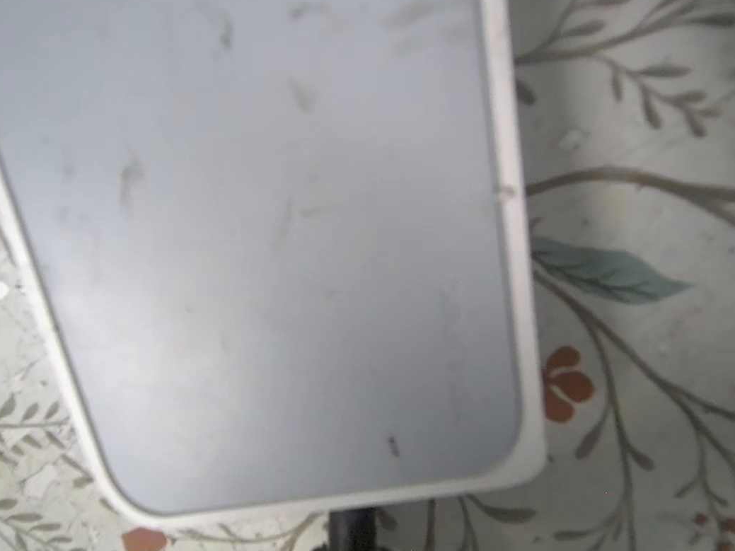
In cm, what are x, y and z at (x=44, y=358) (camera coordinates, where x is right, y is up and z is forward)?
(-6.6, -1.6, 9.5)

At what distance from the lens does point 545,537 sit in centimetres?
10.0

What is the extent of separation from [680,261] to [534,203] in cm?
2.8

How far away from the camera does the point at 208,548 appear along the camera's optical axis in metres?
0.104

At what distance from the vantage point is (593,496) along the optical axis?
0.318 feet

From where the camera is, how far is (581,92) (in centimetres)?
8.0

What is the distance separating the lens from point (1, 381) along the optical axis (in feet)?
0.316

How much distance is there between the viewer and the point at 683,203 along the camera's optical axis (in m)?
0.083

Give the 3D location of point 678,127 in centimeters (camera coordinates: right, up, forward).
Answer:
(5.1, 2.2, 8.1)

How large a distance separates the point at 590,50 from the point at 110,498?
0.102 m

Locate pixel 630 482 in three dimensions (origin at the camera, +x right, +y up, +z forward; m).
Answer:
(0.053, -0.039, 0.096)

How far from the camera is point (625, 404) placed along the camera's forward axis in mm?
92

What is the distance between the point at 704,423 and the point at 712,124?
52 millimetres

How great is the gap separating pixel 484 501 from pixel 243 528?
2.08 inches

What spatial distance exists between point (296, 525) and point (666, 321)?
83 millimetres

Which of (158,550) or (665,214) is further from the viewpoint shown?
(158,550)

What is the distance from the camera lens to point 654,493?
0.096m

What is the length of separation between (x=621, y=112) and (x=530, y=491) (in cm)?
6.9

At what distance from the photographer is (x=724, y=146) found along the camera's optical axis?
8.1cm
